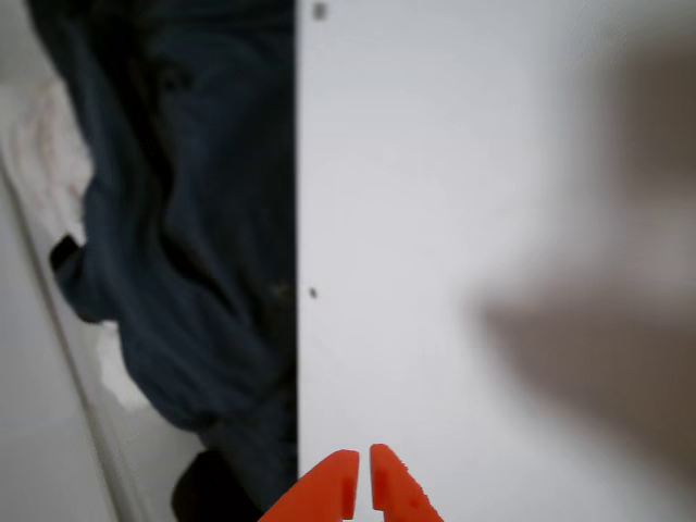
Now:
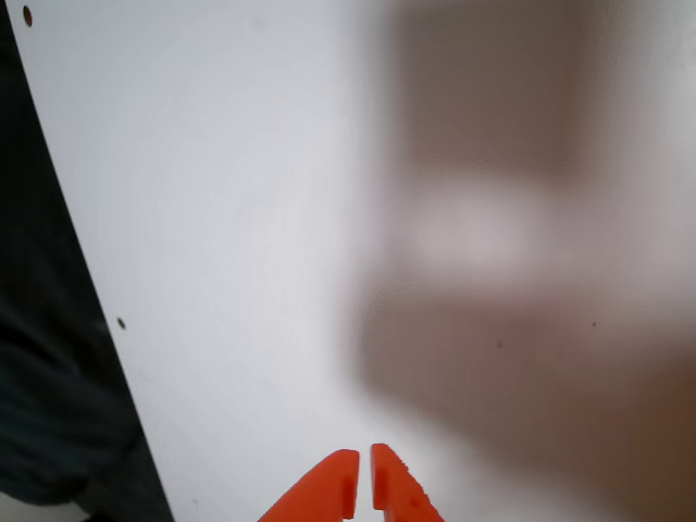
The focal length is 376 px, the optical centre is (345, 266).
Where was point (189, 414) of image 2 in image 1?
[351, 387]
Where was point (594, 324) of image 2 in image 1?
out of view
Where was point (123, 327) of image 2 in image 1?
[313, 297]
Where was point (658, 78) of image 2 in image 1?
out of view
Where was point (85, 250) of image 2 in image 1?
[301, 226]
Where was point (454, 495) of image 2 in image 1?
out of view
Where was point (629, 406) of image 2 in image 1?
out of view
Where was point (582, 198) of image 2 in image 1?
out of view
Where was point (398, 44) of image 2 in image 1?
out of view
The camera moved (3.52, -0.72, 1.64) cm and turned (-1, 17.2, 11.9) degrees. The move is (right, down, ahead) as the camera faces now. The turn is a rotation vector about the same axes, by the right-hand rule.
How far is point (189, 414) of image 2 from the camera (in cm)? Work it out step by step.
In image 1: (351, 387)
Lens distortion: small
Corrected for the turn = (351, 387) rotated by (1, -17.2, -11.9) degrees = (262, 391)
Parallax in x = 262 - 189 = 73 px
Pixels from centre = 262 - 345 = -83 px
Depth = (focal length · move right - pixels from centre · move ahead) / parallax = (376 · 3.52 - (-83) · 1.64) / 73 = (1323.52 - (-136.12)) / 73 = 1459.64 / 73 = 20.0 cm
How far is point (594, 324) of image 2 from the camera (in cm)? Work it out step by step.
In image 1: out of view, so can't triangulate
Depth by eye ≈ 8.2 cm
